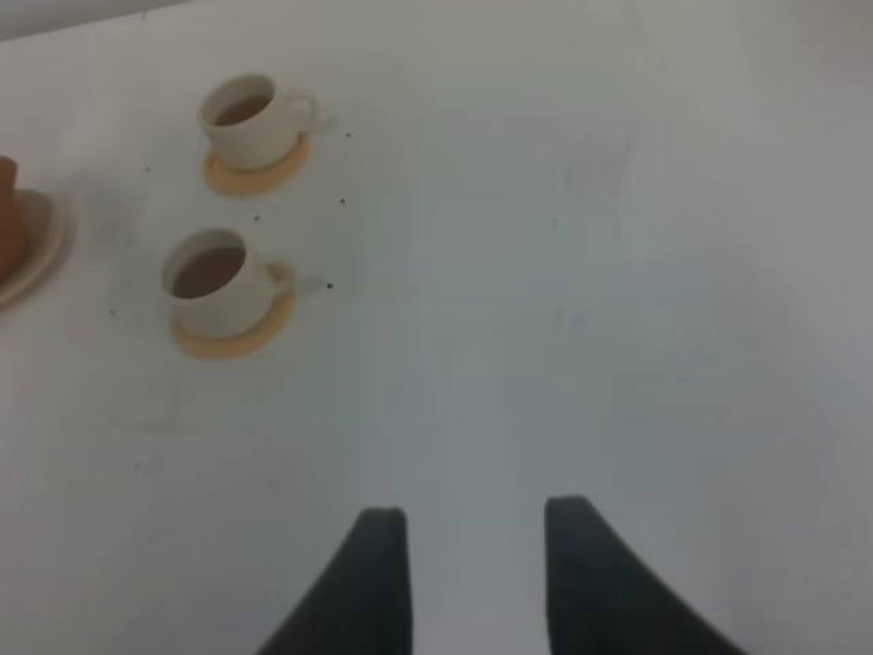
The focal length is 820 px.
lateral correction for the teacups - Left by 13.6 cm
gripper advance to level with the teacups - 37.3 cm
